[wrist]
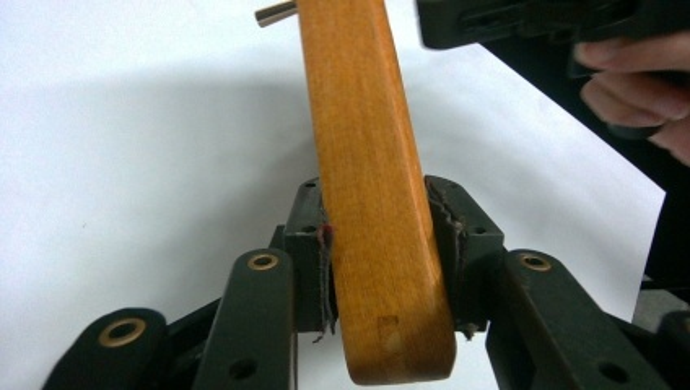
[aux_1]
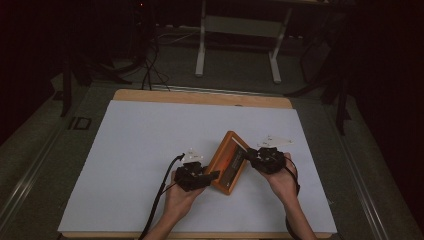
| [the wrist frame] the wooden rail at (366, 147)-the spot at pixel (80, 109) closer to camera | The wooden rail at (366, 147) |
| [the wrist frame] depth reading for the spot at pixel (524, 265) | 0.071 m |
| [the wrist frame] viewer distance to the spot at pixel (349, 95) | 0.088 m |
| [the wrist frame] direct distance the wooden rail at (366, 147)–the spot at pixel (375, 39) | 0.028 m |
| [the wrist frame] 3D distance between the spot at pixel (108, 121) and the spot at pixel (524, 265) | 0.201 m |
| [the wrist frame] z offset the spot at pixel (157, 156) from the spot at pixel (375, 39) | 0.091 m |
